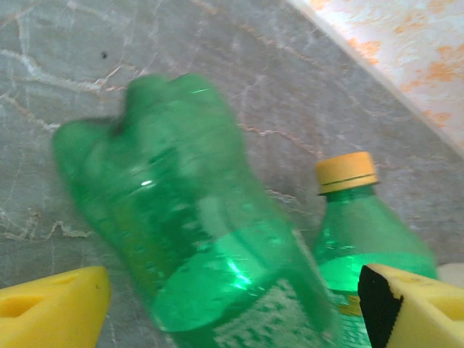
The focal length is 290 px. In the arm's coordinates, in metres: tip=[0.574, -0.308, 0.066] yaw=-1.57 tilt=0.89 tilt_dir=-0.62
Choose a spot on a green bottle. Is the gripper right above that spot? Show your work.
Green bottle: at (196, 232)
Spot straight below the gripper: (232, 280)
Gap right in the image ≈ -0.017 m
Gap up in the image ≈ 0.015 m
Image right, in the arm's axes = (cos(yaw), sin(yaw)) = (cos(-1.57), sin(-1.57)) = (0.001, -1.000)
Image up, in the arm's axes = (-sin(yaw), cos(yaw)) = (1.000, 0.001)
Move = gap right * image right + gap up * image up = -0.017 * (0.001, -1.000) + 0.015 * (1.000, 0.001) = (0.015, 0.017) m
New position = tip + move = (0.574, -0.308) + (0.015, 0.017) = (0.589, -0.291) m
Distance to move = sqrt(0.015^2 + 0.017^2) = 0.023 m
Lined up (within 0.02 m)? 0.023 >= 0.02, so no
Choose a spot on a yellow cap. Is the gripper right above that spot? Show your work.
Yellow cap: at (347, 172)
Spot straight below the gripper: (232, 280)
Gap right in the image ≈ 0.074 m
Gap up in the image ≈ 0.047 m
Image right, in the arm's axes = (cos(yaw), sin(yaw)) = (cos(-1.57), sin(-1.57)) = (0.001, -1.000)
Image up, in the arm's axes = (-sin(yaw), cos(yaw)) = (1.000, 0.001)
Move = gap right * image right + gap up * image up = 0.074 * (0.001, -1.000) + 0.047 * (1.000, 0.001) = (0.047, -0.074) m
New position = tip + move = (0.574, -0.308) + (0.047, -0.074) = (0.621, -0.382) m
Distance to move = sqrt(0.047^2 + (-0.074)^2) = 0.088 m
Lined up (within 0.02 m)? 0.088 >= 0.02, so no
